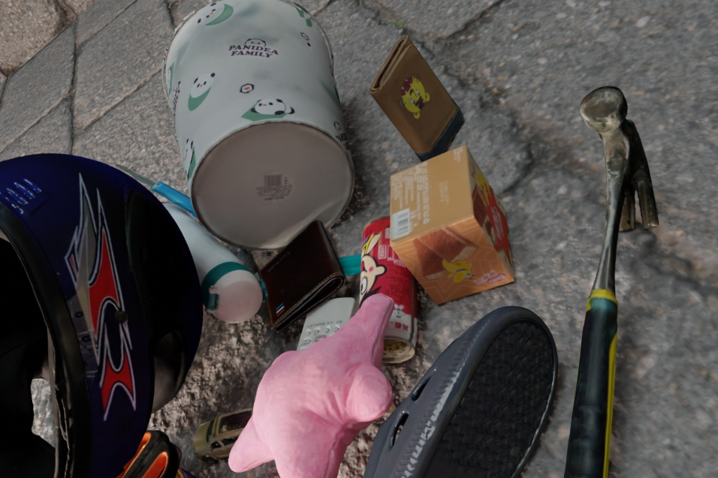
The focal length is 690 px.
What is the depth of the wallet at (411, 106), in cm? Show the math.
Edge pixels: (386, 60), (449, 148)
Actual span across the line of sight: about 11.9 cm
Span in the image = sqrt((449 - 386)^2 + (148 - 60)^2) = 108 px
Depth = focal length * actual span / span in the image = 690 * 11.9 / 108 = 76.0 cm
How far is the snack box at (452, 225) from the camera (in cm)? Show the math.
Edge pixels: (425, 160), (471, 295)
Actual span across the line of sight: about 12.8 cm
Span in the image = sqrt((471 - 425)^2 + (295 - 160)^2) = 143 px
Depth = focal length * actual span / span in the image = 690 * 12.8 / 143 = 61.8 cm
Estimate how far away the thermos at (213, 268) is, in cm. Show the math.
Edge pixels: (182, 209), (229, 324)
Actual span across the line of sight: about 14.4 cm
Span in the image = sqrt((229 - 182)^2 + (324 - 209)^2) = 124 px
Depth = focal length * actual span / span in the image = 690 * 14.4 / 124 = 80.1 cm
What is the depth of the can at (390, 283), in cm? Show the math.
Edge pixels: (388, 217), (388, 363)
Actual span across the line of sight: about 13.7 cm
Span in the image = 363 - 217 = 146 px
Depth = focal length * actual span / span in the image = 690 * 13.7 / 146 = 64.7 cm
